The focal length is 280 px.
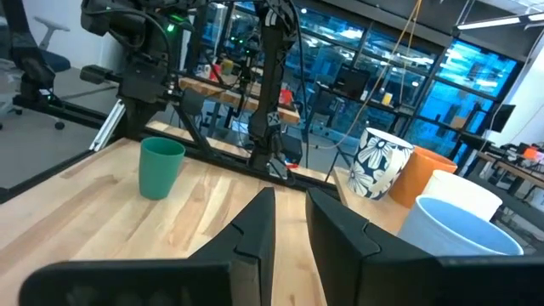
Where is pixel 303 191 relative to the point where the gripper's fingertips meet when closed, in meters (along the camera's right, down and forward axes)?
(0.081, 0.093, 0.651)

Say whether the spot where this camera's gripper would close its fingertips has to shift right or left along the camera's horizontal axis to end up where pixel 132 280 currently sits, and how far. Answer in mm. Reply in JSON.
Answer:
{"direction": "left", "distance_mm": 28}

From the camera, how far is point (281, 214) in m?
0.617

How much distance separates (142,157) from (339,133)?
446.6 cm

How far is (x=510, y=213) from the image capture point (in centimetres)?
318.7

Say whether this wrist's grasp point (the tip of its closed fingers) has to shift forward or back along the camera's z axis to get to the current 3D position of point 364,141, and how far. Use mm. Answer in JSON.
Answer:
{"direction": "forward", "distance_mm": 344}

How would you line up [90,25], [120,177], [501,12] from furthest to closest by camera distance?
[501,12] > [120,177] > [90,25]

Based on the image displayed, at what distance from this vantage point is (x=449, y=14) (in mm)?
4464

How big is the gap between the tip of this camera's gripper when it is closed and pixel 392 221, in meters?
0.365

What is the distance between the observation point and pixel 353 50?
4.758m

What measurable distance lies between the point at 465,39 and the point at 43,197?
5.757 m

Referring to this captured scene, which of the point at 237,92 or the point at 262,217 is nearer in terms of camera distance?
the point at 262,217

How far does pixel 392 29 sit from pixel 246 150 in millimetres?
4705

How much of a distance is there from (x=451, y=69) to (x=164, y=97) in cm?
545.6

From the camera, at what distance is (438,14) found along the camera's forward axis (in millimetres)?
4477

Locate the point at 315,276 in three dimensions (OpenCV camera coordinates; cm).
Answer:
(7.7, 21.3, 46.8)

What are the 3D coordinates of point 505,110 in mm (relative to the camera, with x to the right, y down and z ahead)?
(2969, -508, 3451)

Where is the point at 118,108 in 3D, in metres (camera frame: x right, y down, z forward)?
(-0.367, -0.103, 0.664)

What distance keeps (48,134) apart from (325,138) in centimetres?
377.7

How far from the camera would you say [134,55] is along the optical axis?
0.425 metres

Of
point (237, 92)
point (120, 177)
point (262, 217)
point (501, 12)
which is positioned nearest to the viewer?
point (262, 217)

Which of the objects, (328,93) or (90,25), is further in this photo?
(328,93)

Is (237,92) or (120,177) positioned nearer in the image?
(120,177)

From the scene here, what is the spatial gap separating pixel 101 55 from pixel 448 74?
5357mm

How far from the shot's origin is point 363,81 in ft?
13.813

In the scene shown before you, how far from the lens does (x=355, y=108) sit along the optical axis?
4575mm

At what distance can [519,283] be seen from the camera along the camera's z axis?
0.036 metres
